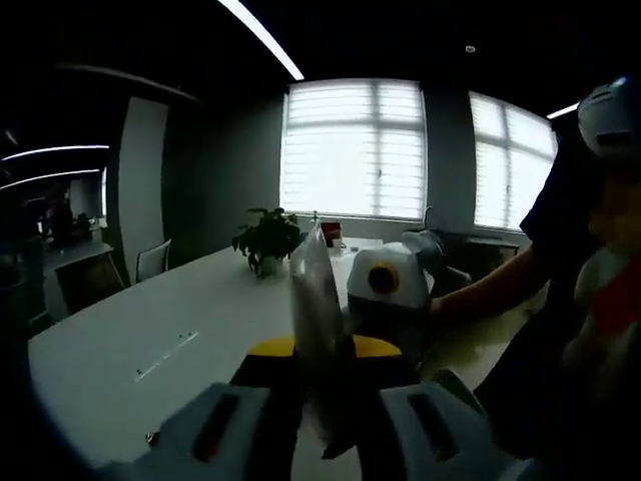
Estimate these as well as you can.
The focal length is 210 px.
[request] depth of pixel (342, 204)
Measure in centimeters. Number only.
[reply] 251
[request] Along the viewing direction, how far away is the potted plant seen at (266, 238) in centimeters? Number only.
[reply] 100
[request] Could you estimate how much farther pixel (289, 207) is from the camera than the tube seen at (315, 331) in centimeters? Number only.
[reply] 256
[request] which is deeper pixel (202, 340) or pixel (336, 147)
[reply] pixel (336, 147)
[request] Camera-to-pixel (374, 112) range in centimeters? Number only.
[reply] 219
